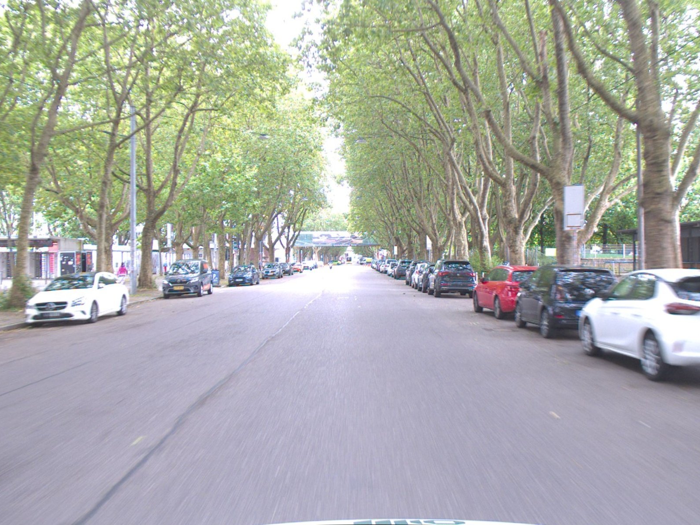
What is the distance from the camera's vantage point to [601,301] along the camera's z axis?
452 inches

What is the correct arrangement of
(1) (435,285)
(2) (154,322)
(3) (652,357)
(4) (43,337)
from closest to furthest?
(3) (652,357) < (4) (43,337) < (2) (154,322) < (1) (435,285)

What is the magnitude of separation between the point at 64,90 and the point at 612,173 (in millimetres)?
33397

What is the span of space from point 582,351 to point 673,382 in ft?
11.0

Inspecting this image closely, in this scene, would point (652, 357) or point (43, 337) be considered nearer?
point (652, 357)

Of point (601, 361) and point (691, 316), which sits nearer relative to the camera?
point (691, 316)

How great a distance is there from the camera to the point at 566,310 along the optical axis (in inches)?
560

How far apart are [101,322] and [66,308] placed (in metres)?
1.34

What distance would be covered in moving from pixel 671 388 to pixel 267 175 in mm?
55051

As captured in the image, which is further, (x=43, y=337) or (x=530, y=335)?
(x=43, y=337)

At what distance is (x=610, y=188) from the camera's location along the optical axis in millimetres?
44744

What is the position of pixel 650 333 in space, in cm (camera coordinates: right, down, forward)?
(418, 93, 969)

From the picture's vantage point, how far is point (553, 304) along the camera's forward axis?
14.5m

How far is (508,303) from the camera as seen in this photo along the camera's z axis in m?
18.9

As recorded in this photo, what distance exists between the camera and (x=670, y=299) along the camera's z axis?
9287mm

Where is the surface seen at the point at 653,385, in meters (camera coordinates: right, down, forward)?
(3.84, 1.48, 8.82)

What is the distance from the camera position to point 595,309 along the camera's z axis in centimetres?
1169

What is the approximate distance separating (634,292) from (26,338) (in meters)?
13.6

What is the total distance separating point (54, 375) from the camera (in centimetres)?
1041

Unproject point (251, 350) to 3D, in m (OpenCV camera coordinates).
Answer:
(-1.74, 1.48, 12.56)

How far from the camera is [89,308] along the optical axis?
20.2 meters

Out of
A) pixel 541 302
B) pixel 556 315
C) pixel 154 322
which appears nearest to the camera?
pixel 556 315

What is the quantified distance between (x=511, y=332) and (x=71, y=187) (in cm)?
4137
